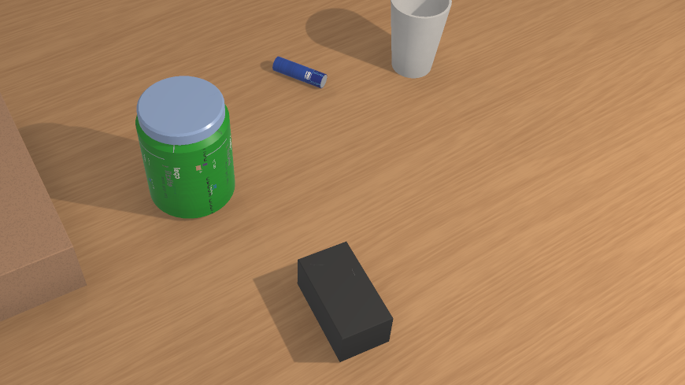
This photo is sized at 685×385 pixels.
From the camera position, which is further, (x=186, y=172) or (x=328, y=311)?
(x=186, y=172)

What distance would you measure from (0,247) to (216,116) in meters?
0.22

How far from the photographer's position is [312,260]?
752mm

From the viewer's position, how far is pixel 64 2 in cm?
104.5

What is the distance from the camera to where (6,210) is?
74.6 centimetres

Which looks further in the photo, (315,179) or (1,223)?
(315,179)

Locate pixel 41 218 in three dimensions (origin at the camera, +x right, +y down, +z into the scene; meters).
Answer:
(-0.277, 0.024, 0.742)

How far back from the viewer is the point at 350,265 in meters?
0.75

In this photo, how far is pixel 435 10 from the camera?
95.9cm

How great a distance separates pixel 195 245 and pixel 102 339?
0.427ft

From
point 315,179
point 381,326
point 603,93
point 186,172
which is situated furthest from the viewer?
point 603,93

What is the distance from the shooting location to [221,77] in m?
0.97

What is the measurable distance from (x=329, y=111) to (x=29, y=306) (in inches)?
15.36

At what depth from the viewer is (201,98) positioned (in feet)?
2.51

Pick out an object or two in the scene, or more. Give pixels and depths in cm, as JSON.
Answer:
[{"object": "jar", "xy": [186, 146], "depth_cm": 74.7}, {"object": "battery", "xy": [299, 72], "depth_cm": 95.7}, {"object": "box", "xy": [344, 301], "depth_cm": 72.5}, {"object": "cup", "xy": [416, 31], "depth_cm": 91.8}]

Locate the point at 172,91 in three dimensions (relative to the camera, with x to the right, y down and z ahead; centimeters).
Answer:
(-16.3, -9.6, 77.0)

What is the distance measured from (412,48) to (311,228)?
26.0 centimetres

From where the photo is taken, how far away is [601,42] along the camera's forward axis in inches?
41.11
